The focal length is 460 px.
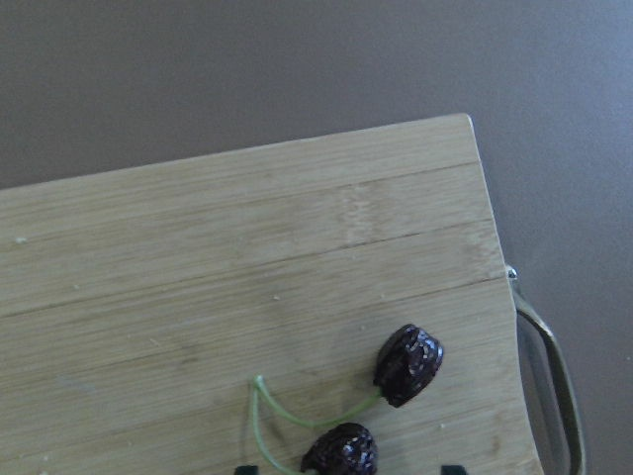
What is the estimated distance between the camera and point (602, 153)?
0.205m

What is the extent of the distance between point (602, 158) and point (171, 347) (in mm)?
197

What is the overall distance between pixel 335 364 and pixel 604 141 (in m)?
0.157

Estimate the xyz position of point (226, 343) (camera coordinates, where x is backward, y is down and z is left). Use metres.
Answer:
(-0.157, 0.035, 0.031)

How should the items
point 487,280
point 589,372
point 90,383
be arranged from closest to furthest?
point 90,383 → point 487,280 → point 589,372

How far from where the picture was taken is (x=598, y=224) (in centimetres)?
20.1

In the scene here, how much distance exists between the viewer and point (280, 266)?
16.2cm

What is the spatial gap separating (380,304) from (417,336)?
0.022 metres

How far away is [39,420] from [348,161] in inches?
5.31

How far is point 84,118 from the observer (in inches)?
6.80

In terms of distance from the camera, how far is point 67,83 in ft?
0.568

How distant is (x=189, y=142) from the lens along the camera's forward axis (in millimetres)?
178

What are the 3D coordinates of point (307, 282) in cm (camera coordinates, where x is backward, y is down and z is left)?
(-16.3, 1.5, 0.3)

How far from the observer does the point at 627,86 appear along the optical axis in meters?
0.210

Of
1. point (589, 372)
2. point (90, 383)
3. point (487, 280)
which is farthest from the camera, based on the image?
point (589, 372)

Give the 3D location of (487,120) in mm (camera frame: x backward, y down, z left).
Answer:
(-198, -52, -73)

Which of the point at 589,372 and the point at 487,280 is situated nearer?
the point at 487,280

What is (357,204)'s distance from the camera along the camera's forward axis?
168 mm

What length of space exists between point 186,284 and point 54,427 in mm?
61

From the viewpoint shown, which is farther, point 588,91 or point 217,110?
point 588,91

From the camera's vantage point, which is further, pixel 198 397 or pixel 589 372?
pixel 589 372

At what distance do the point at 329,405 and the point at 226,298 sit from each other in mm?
52

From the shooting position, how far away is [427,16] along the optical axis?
19.8 cm
